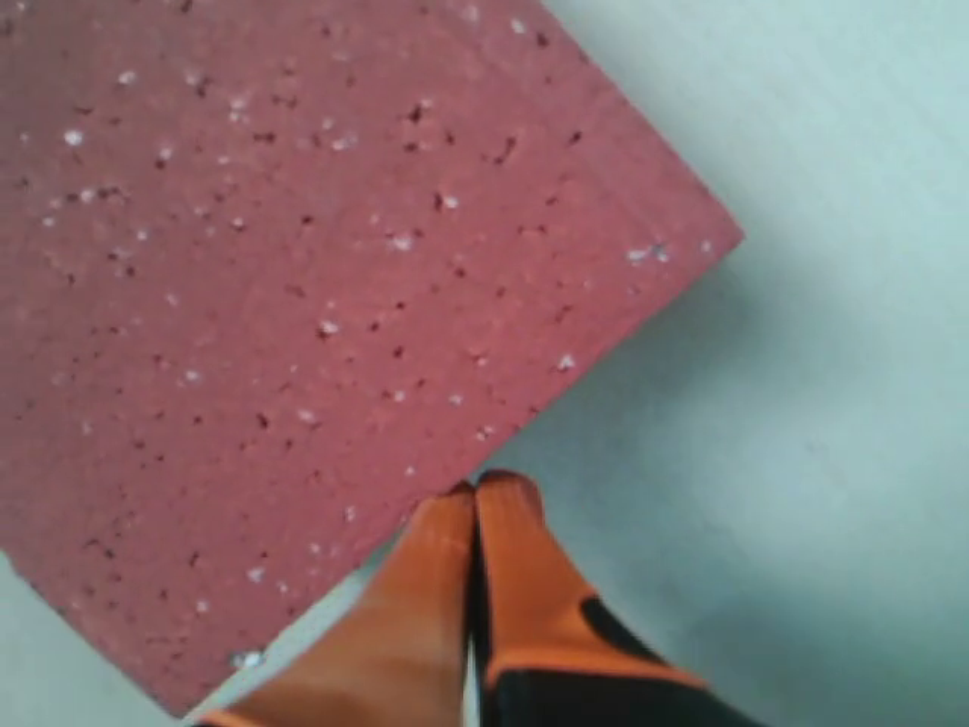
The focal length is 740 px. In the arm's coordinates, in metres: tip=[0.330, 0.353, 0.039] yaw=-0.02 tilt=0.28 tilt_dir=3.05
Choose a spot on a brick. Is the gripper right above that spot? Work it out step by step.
Brick: pixel (289, 303)
Going straight down, the gripper lands at: (532, 416)
Gap right in the image ≈ -0.026 m
Gap up in the image ≈ 0.038 m
Image right, in the arm's axes = (cos(yaw), sin(yaw)) = (cos(-0.02), sin(-0.02)) = (1.000, -0.020)
Image up, in the arm's axes = (-sin(yaw), cos(yaw)) = (0.020, 1.000)
Move = gap right · image right + gap up · image up = -0.026 · (1.000, -0.020) + 0.038 · (0.020, 1.000) = (-0.025, 0.039) m
Target = tip + move = (0.330, 0.353) + (-0.025, 0.039) = (0.305, 0.392) m
Length of the move = √((-0.025)² + 0.039²) = 0.046 m
Lined up (within 0.02 m)? 0.046 ≥ 0.02, so no
